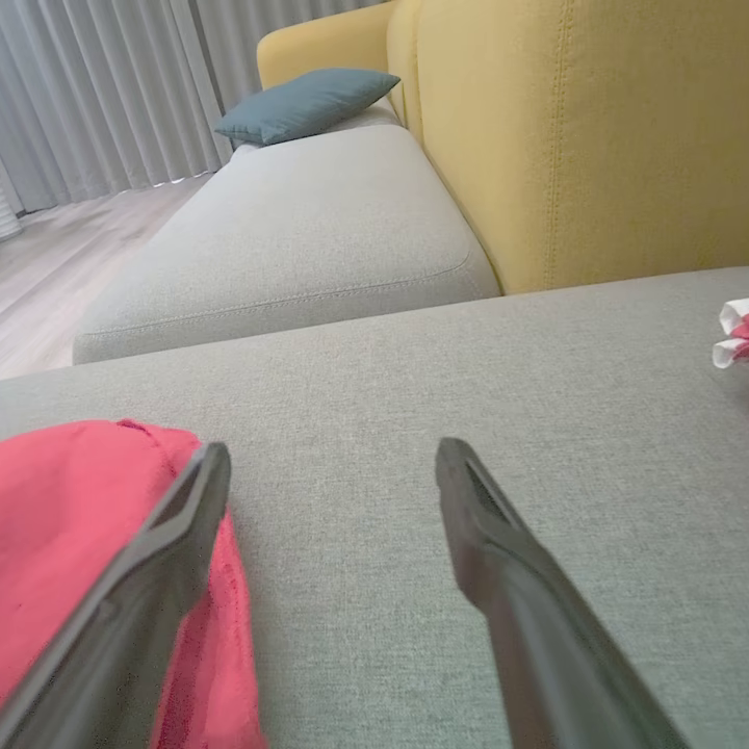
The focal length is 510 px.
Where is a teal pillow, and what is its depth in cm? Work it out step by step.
Location: (299, 107)
Endpoints: (229, 136), (386, 72)
Apparent size = sqrt((386 - 229)^2 + (136 - 72)^2) = 170 px
Actual size ≈ 52.9 cm
Distance = focal length * actual size / apparent size = 510 * 52.9 / 170 = 158.7 cm
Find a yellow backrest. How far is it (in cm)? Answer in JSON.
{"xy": [641, 131], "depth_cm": 43.3}
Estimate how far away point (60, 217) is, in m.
3.28
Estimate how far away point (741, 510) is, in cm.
20.9
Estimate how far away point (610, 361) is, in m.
0.31
